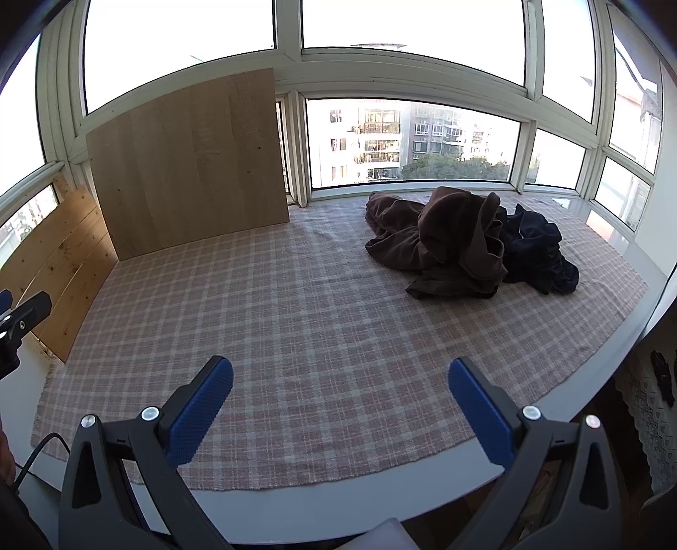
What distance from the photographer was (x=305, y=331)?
16.08 inches

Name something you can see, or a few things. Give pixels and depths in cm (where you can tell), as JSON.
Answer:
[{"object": "dark garment", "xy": [538, 252], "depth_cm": 44.0}, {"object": "tangled brown garment", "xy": [440, 241], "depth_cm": 36.6}, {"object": "thin black cable", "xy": [36, 450]}]

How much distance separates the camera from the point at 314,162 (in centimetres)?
72.4

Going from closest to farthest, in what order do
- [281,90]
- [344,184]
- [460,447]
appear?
[460,447]
[281,90]
[344,184]

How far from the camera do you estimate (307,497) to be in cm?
22.3

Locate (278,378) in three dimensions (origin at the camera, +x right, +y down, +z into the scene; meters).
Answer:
(-0.086, 0.135, 0.347)

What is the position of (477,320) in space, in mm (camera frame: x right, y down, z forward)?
(243, 66, 407)

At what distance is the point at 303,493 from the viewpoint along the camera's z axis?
22.7 centimetres

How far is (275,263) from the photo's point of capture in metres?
0.541

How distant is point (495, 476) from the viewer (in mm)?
215

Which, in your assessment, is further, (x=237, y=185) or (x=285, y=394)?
(x=237, y=185)

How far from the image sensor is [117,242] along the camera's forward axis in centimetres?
55.8

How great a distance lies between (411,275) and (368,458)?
0.346 m

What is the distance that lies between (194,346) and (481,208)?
492mm

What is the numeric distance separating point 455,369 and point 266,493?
0.278 m

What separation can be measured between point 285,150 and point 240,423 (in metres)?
0.669

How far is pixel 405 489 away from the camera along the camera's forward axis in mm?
225

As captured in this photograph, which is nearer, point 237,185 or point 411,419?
point 411,419
